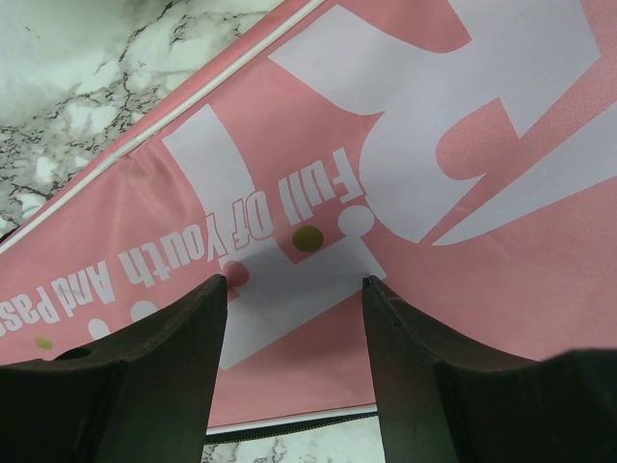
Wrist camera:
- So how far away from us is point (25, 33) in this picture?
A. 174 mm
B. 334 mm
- A.
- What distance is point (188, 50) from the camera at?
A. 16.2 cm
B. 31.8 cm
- A.
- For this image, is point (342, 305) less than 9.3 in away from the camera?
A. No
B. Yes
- B.
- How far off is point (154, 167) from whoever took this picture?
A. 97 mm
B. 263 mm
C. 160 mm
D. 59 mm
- C.
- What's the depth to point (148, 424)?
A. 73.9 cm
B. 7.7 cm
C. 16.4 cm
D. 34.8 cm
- B.
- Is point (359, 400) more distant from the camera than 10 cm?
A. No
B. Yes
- B.
